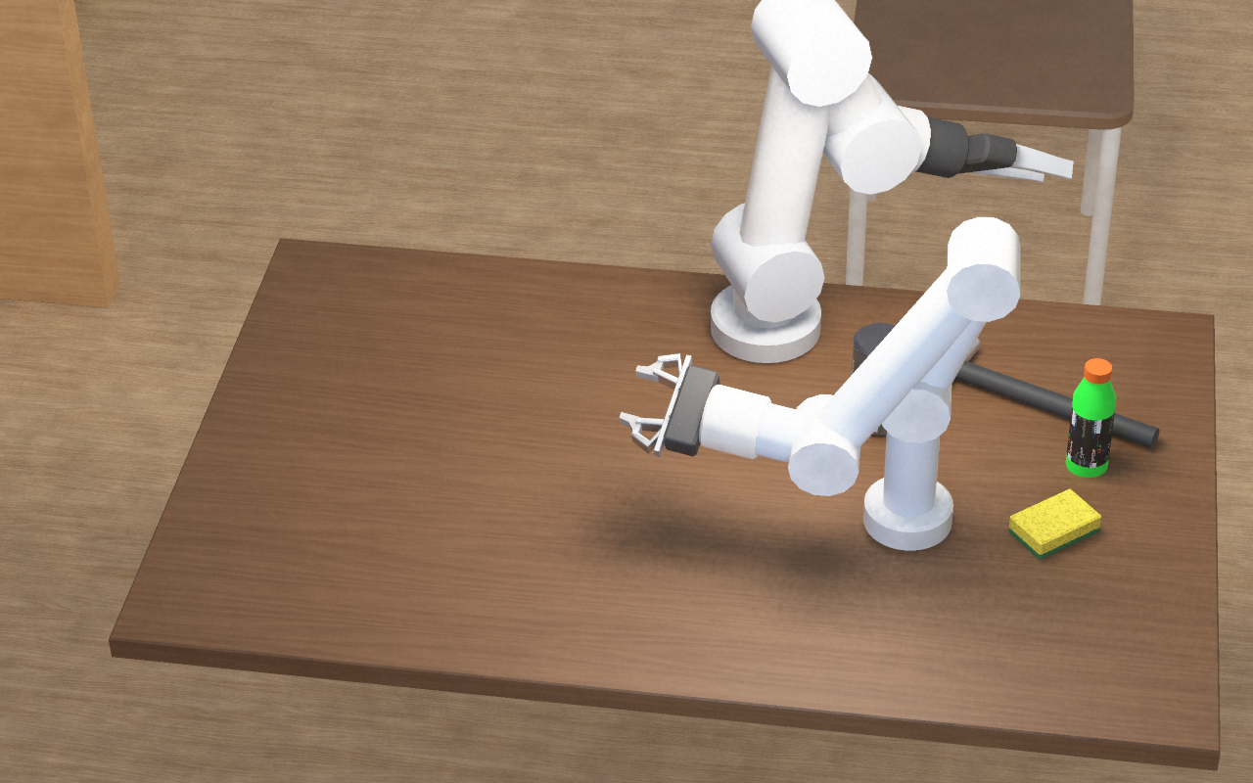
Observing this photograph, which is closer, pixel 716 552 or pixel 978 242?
pixel 978 242

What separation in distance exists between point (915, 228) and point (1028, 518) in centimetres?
173.0

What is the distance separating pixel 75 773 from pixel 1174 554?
1.581m

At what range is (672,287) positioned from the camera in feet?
11.269

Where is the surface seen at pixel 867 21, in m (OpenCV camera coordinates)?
(0.383, -0.588, 4.388)

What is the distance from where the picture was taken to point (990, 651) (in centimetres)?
293.2

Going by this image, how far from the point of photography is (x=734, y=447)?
2969mm

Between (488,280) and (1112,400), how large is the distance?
816 millimetres

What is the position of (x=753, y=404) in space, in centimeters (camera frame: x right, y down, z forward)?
(13.6, 1.4, 296.3)

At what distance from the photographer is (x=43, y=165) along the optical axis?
14.496 feet

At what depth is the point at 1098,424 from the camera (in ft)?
10.158

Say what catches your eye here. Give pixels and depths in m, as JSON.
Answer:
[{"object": "bottle", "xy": [1091, 421], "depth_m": 3.094}]

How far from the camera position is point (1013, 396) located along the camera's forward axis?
324.1 cm

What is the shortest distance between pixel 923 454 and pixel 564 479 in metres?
0.427

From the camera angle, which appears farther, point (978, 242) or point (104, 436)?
point (104, 436)

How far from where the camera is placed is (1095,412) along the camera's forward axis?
3.085 meters

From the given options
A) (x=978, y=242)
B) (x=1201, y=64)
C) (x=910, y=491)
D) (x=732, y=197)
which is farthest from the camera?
(x=1201, y=64)

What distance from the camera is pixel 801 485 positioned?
9.707 ft
